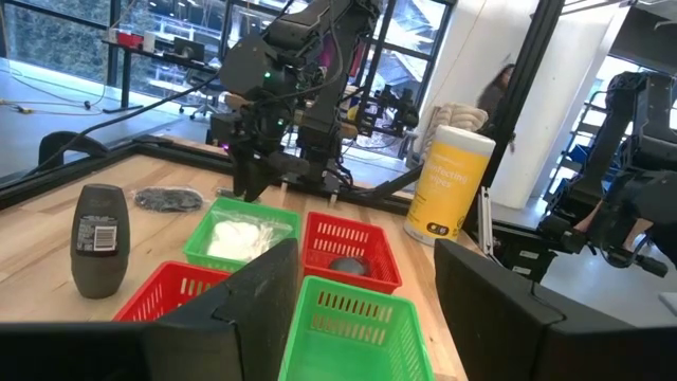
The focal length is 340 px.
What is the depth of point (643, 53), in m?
4.36
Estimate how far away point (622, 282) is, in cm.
299.5
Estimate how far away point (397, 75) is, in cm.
385.3
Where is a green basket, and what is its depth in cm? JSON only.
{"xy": [355, 342], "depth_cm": 35.0}
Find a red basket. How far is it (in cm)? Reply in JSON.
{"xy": [180, 280], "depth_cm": 30.7}
